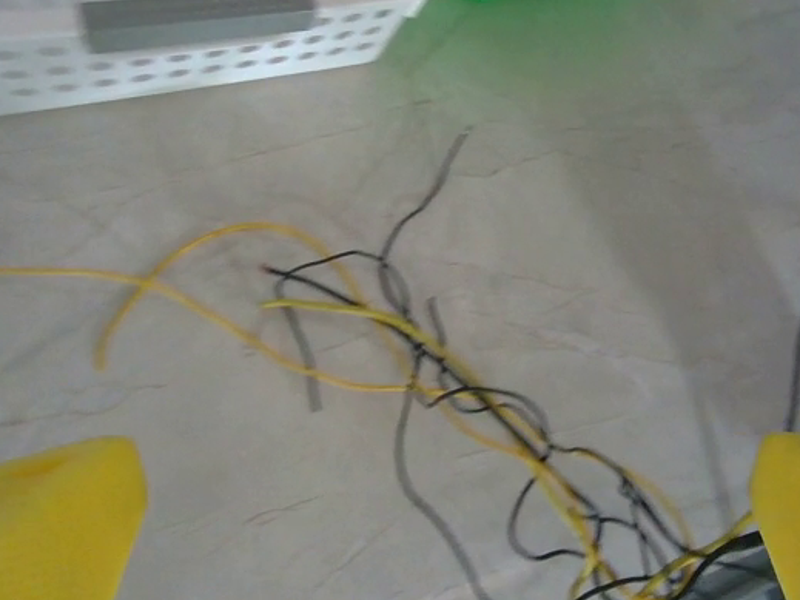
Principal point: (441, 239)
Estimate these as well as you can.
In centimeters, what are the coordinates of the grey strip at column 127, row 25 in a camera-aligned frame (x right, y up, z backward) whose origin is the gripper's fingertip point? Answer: [-10.5, 10.6, -10.6]
